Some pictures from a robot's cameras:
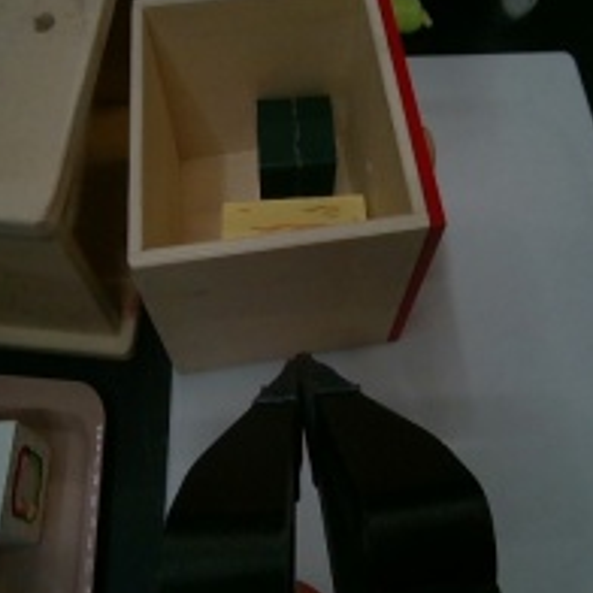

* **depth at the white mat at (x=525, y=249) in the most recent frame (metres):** 0.288
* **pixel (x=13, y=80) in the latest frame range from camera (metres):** 0.191
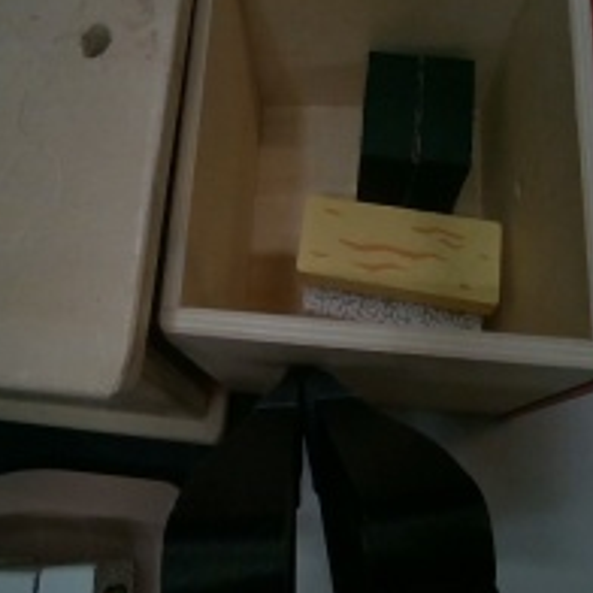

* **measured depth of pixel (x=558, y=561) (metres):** 0.187
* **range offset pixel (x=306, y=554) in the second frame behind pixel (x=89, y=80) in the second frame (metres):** 0.061
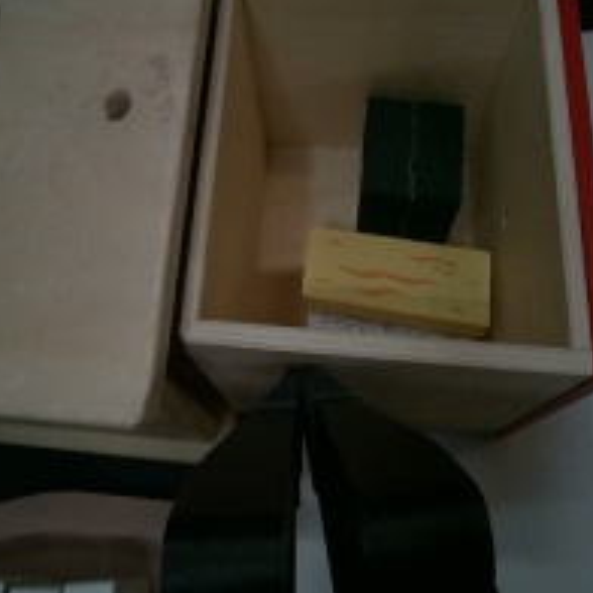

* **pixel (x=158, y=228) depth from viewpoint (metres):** 0.141
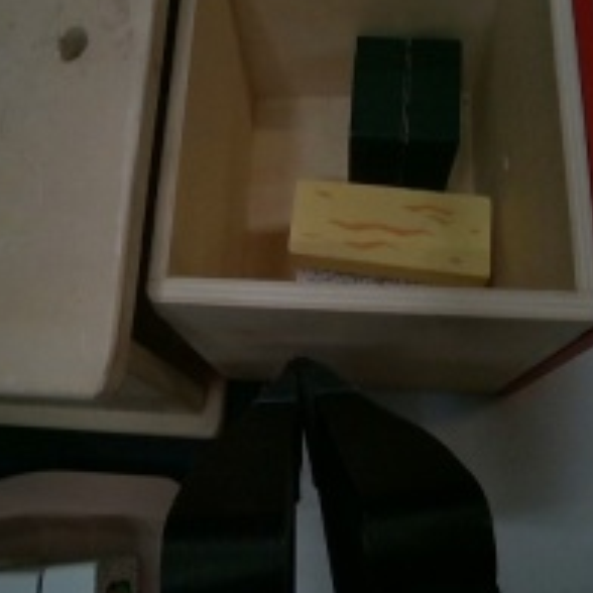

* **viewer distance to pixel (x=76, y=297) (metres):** 0.120
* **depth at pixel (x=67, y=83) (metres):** 0.134
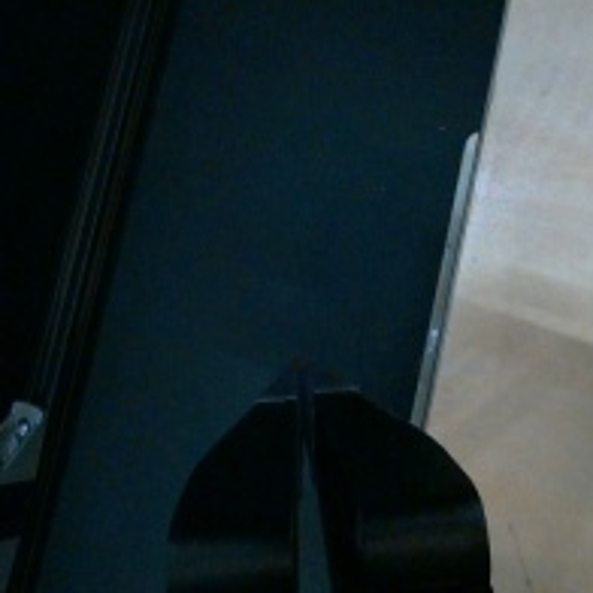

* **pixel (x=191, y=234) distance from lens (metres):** 0.270
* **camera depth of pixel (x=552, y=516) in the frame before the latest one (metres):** 0.189
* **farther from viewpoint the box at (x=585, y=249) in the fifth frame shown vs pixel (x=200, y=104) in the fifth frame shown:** pixel (x=200, y=104) in the fifth frame shown
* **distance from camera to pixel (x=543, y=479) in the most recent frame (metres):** 0.119
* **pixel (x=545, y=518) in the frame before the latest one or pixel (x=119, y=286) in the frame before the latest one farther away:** pixel (x=545, y=518) in the frame before the latest one
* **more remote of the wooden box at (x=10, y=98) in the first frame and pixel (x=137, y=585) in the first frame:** pixel (x=137, y=585) in the first frame
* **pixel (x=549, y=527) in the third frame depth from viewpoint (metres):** 0.203
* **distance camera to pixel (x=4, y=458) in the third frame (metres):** 0.240
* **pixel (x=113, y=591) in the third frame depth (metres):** 0.184
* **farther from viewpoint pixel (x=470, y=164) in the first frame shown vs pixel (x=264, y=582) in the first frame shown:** pixel (x=470, y=164) in the first frame shown
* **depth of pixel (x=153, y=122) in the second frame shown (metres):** 0.128
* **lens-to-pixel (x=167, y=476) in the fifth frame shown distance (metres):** 0.257
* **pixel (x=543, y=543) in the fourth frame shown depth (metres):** 0.187
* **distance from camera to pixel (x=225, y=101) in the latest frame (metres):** 0.275
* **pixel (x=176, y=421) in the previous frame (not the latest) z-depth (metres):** 0.214
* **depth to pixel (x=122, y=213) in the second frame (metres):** 0.123
